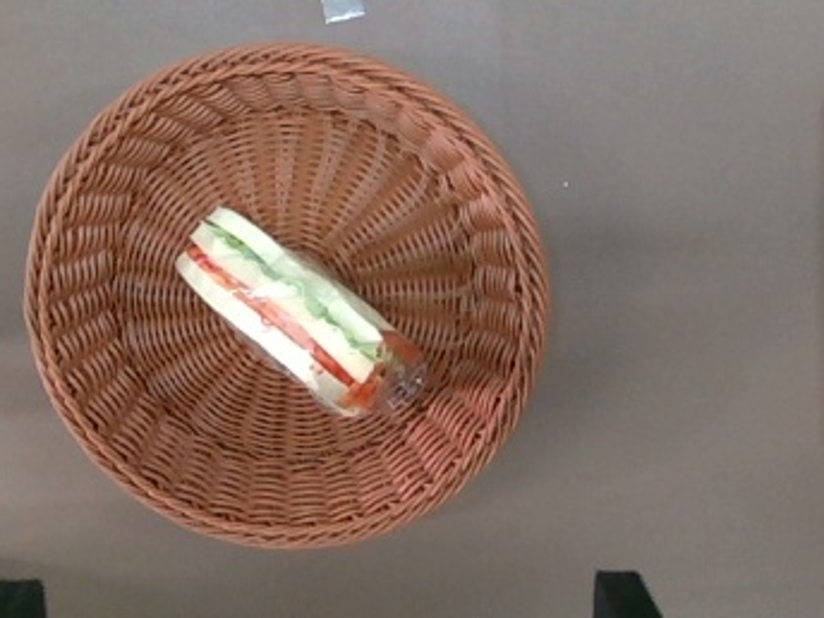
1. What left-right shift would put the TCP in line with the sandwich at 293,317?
left by 3.2 centimeters
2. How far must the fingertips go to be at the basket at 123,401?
42.9 centimeters
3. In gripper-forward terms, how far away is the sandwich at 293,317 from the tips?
31.6 centimeters
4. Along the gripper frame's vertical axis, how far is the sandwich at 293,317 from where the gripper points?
down by 3.6 centimeters
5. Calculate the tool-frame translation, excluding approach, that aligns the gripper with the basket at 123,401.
left by 14.4 centimeters, then down by 10.6 centimeters
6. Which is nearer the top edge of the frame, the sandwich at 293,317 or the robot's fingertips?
the sandwich at 293,317
